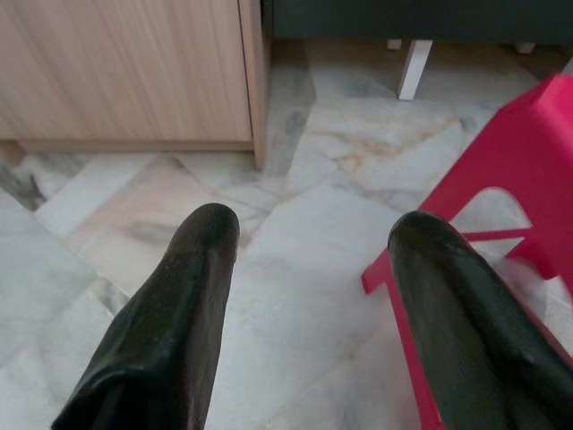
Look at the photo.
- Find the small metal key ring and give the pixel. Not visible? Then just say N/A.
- N/A
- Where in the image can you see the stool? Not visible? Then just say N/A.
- column 519, row 134
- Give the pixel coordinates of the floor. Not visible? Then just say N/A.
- column 295, row 295
